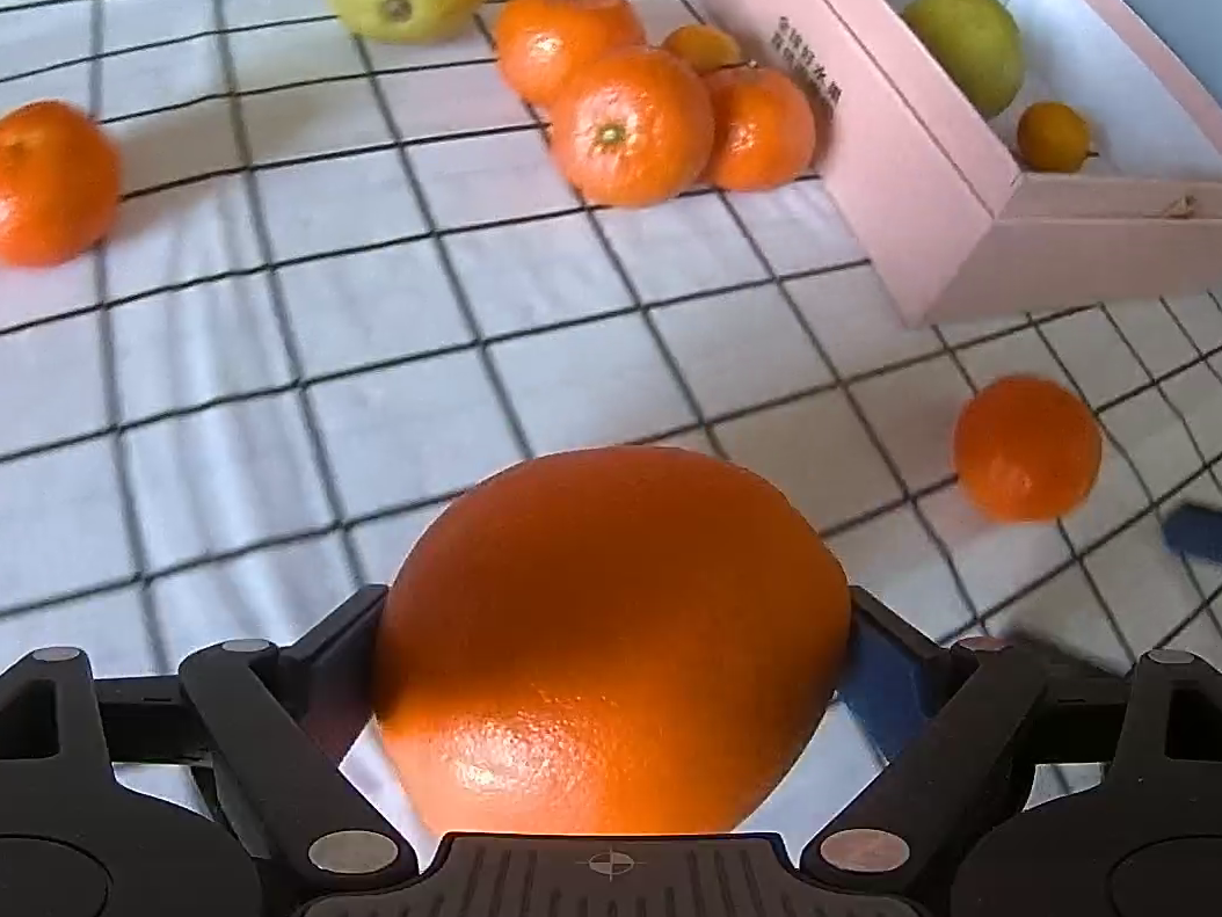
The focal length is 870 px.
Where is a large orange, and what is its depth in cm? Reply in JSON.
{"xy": [612, 635], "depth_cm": 11.1}
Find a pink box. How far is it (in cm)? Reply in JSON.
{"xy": [954, 206], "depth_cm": 23.0}
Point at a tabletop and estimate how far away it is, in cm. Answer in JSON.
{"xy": [143, 380], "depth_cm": 18.9}
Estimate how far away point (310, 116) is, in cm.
25.1
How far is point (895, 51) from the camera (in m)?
0.241
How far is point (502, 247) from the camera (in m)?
0.238
